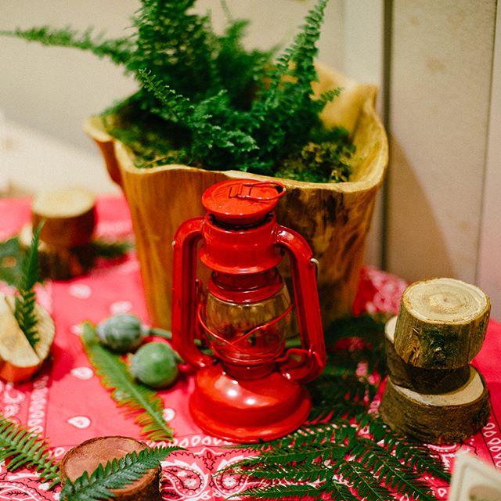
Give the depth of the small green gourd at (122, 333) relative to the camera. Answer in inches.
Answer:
31.9 inches
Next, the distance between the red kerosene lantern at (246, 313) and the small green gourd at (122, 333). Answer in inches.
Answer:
6.0 inches
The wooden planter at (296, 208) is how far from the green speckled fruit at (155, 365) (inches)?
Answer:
7.1 inches
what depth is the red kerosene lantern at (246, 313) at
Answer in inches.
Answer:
27.9 inches
